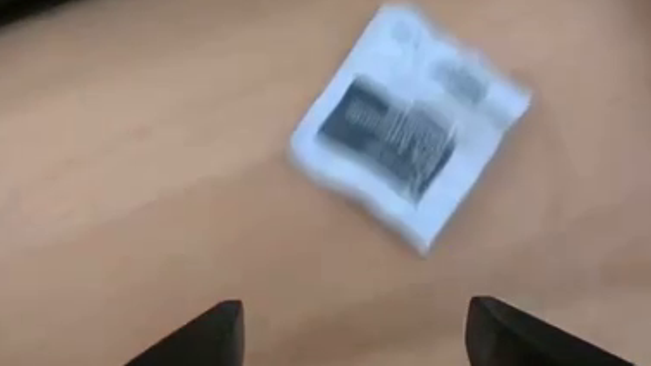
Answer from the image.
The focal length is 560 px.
1. the depth at pixel <292, 69>? Use centimetres. A rough figure will do.
17
2. Estimate how far from the lens pixel <382, 259> is. Use centimetres. A rough figure will do.
16
3. Report the depth value at pixel <44, 339>. Use centimetres. A rough figure will do.
15
4. Can you tell how far pixel <582, 12> is from the camera? Use centimetres. A rough figure will do.
18
